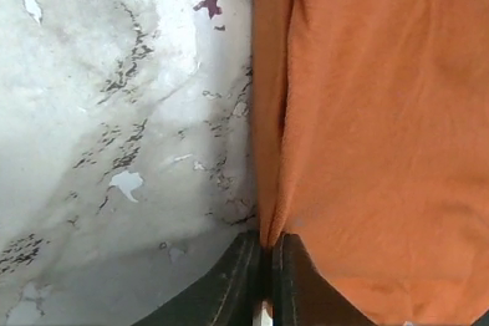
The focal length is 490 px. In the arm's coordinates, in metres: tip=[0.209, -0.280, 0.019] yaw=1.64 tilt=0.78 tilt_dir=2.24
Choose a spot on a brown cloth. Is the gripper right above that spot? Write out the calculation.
Brown cloth: pixel (405, 18)
Going straight down, the gripper lands at: (269, 244)
Offset right in the image ≈ 0.057 m
Offset up in the image ≈ 0.061 m
Image right, in the arm's axes = (cos(yaw), sin(yaw)) = (cos(1.64), sin(1.64)) = (-0.069, 0.998)
Image up, in the arm's axes = (-sin(yaw), cos(yaw)) = (-0.998, -0.069)
Move = offset right * image right + offset up * image up = 0.057 * (-0.069, 0.998) + 0.061 * (-0.998, -0.069) = (-0.065, 0.053) m
New position = tip + move = (0.209, -0.280) + (-0.065, 0.053) = (0.144, -0.227) m
Length of the move = sqrt((-0.065)^2 + 0.053^2) = 0.084 m
Lined up (within 0.02 m)? 0.084 >= 0.02, so no
